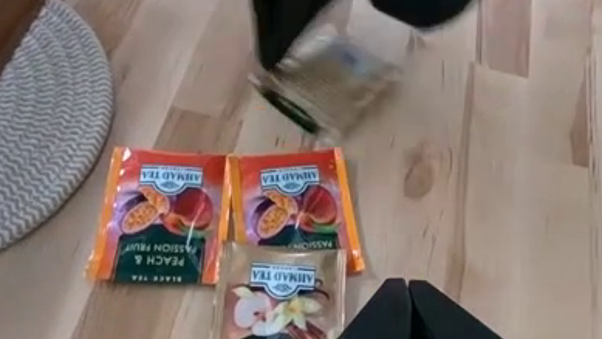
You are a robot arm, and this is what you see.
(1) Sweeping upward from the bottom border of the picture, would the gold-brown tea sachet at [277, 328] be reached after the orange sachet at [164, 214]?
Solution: No
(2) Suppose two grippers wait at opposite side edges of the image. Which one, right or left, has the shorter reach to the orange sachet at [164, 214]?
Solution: Left
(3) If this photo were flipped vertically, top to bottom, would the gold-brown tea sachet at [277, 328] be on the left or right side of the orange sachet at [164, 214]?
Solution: Right
